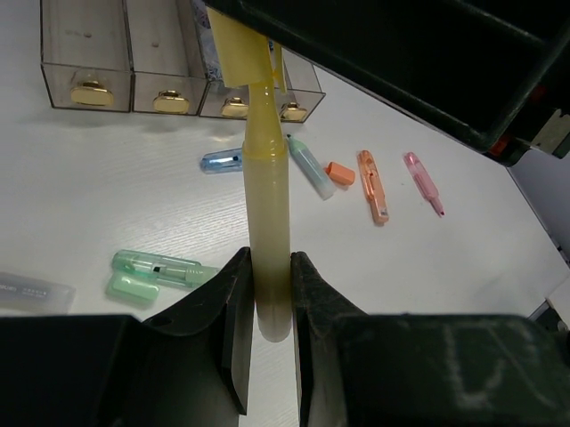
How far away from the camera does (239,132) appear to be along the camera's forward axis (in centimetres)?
46.0

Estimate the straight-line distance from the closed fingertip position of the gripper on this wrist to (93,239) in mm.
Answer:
263

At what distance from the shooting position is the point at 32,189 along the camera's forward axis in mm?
332

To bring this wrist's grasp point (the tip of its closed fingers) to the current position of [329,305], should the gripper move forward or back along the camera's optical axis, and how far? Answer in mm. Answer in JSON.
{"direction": "back", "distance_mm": 63}

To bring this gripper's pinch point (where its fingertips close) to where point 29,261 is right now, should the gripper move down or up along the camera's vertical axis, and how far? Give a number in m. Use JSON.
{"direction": "down", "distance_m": 0.023}

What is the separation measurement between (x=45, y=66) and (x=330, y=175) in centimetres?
34.0

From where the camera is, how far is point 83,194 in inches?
13.77

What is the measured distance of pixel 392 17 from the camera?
0.081 meters

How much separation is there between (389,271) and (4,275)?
42.4cm

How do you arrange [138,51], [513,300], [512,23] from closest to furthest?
[512,23] < [138,51] < [513,300]

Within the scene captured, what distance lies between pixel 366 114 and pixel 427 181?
0.150 metres

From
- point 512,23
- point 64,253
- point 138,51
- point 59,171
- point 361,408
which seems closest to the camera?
point 361,408

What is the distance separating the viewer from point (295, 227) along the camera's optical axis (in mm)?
440

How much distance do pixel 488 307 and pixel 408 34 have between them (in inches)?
22.01

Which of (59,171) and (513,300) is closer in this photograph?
(59,171)

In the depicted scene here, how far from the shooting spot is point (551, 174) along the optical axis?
696 mm

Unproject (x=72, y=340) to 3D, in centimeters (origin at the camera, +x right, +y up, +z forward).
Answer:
(-2.1, -1.2, 3.3)

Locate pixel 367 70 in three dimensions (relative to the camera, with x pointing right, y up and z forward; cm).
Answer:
(1.9, 3.6, 8.4)

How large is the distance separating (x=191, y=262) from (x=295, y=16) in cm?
31.1

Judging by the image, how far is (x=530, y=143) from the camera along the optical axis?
0.085m

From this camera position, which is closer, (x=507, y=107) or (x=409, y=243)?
(x=507, y=107)

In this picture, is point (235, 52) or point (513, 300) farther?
point (513, 300)

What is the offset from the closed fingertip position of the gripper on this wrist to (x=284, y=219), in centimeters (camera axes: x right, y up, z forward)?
(0.5, 1.6, -3.5)

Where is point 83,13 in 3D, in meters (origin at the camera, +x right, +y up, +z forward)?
(-0.252, 0.253, 0.426)

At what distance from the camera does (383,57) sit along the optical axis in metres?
0.083

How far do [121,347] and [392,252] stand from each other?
1.605 feet

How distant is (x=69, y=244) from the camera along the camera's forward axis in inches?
12.90
